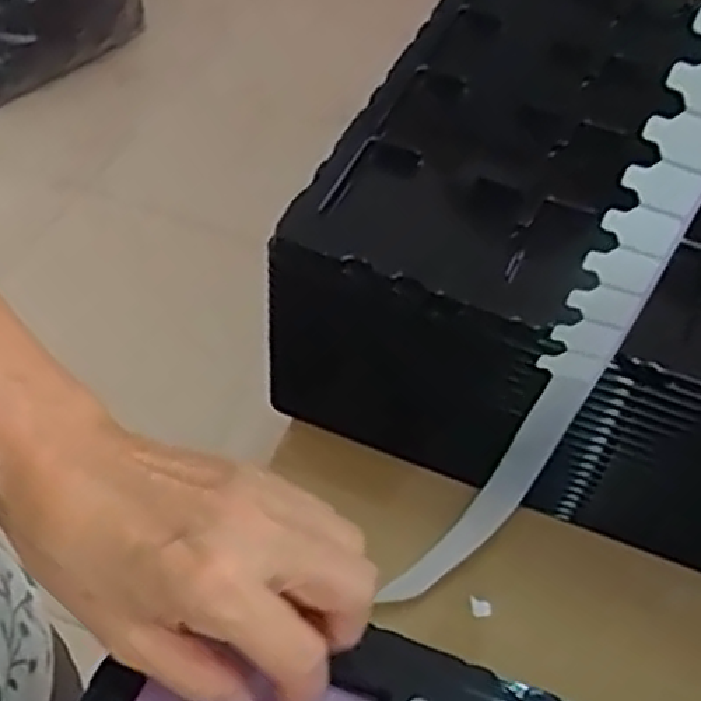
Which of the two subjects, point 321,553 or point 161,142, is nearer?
point 321,553

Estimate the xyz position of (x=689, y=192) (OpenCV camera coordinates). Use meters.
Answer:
(0.126, -0.058, 0.352)

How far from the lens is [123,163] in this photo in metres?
2.305

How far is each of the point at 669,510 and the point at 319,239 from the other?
242mm

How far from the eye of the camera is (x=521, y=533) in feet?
1.716

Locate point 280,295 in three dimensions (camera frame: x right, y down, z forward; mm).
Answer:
(-38, -29, 519)

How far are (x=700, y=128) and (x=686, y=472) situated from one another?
0.217m

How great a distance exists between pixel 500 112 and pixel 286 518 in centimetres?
36.0

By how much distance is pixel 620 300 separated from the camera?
389mm

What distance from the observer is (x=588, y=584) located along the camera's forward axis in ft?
1.672

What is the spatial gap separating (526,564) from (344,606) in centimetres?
21.8

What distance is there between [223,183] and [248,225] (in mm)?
120

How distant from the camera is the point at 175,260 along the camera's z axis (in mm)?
2281

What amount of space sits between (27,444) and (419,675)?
0.178 metres

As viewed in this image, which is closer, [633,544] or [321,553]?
[321,553]

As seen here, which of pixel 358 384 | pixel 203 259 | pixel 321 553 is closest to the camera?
pixel 321 553

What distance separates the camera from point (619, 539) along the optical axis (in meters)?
0.538

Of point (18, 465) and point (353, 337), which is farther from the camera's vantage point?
point (353, 337)

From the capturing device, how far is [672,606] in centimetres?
50.4

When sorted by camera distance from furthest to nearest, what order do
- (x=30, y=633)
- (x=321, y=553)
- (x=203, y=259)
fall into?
(x=203, y=259)
(x=30, y=633)
(x=321, y=553)

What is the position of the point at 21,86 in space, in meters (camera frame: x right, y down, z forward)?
(-0.626, -0.501, 1.858)

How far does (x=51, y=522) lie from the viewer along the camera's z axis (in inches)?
12.50

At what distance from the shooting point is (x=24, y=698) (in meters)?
0.441
